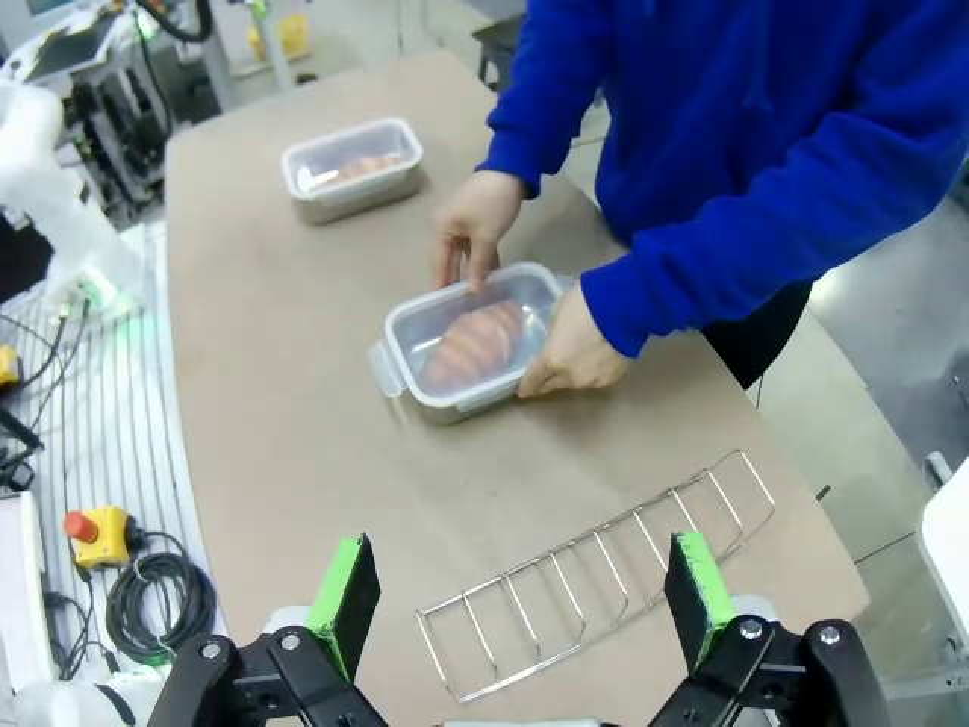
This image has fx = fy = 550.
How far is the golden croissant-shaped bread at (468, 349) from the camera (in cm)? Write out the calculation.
Real span ~ 12.3 cm
Edges: (423, 372), (523, 322)
Apparent span = sqrt((523 - 423)**2 + (372 - 322)**2) = 112 px
Distance = focal length * real span / apparent span = 550 * 12.3 / 112 = 60.4 cm
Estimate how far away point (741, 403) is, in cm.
56.3
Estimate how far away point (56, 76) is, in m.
1.51
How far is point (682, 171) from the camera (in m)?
0.53
